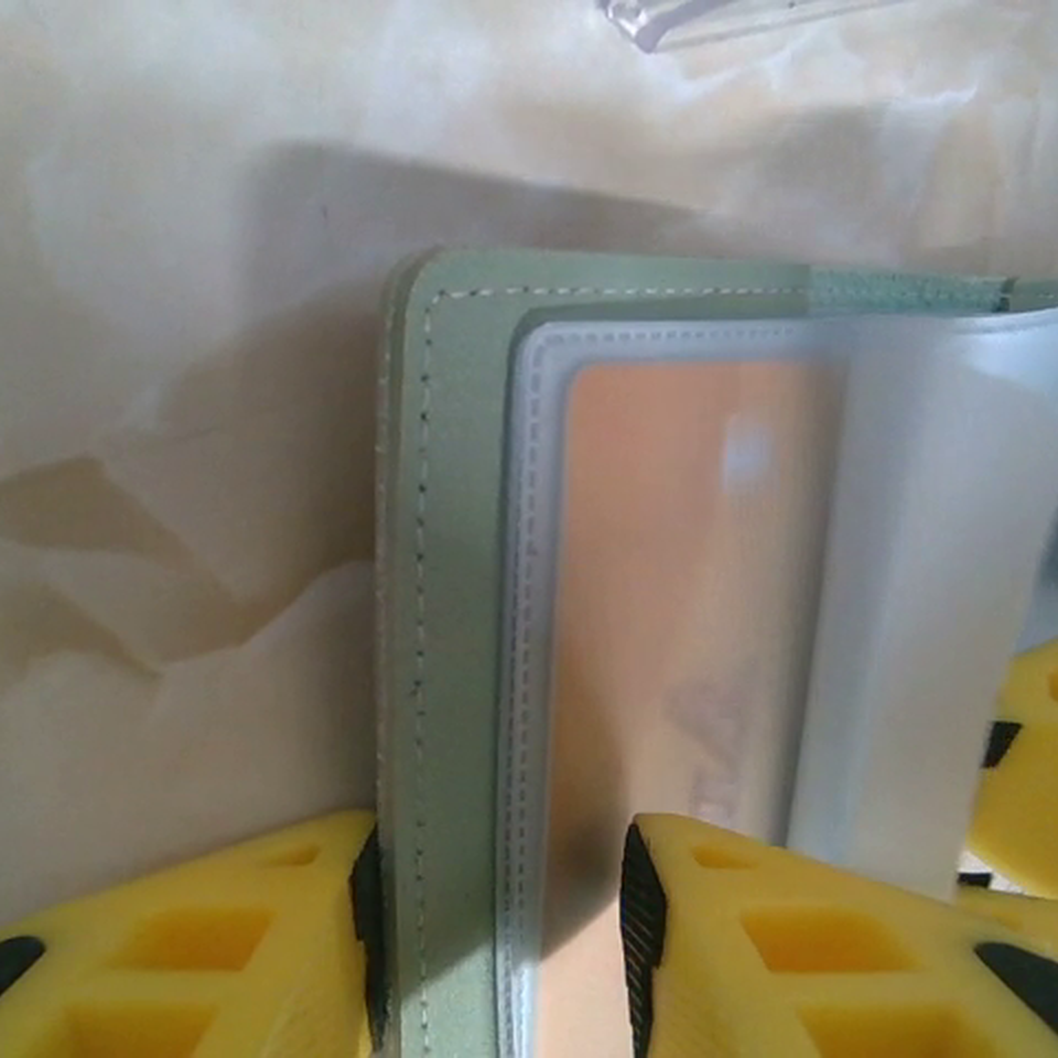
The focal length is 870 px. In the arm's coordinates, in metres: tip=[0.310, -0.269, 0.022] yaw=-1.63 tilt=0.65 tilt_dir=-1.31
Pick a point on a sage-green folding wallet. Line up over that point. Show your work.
Sage-green folding wallet: at (459, 805)
Going straight down, the gripper lands at: (508, 852)
Error right in the image ≈ -0.008 m
Error up in the image ≈ 0.011 m
Image right, in the arm's axes = (cos(yaw), sin(yaw)) = (cos(-1.63), sin(-1.63)) = (-0.059, -0.998)
Image up, in the arm's axes = (-sin(yaw), cos(yaw)) = (0.998, -0.059)
Move = error right * image right + error up * image up = -0.008 * (-0.059, -0.998) + 0.011 * (0.998, -0.059) = (0.011, 0.007) m
Goal = tip + move = (0.310, -0.269) + (0.011, 0.007) = (0.321, -0.262) m
Length of the move = sqrt(0.011^2 + 0.007^2) = 0.013 m
Lined up before moving (within 0.02 m)? 0.013 < 0.02, so yes
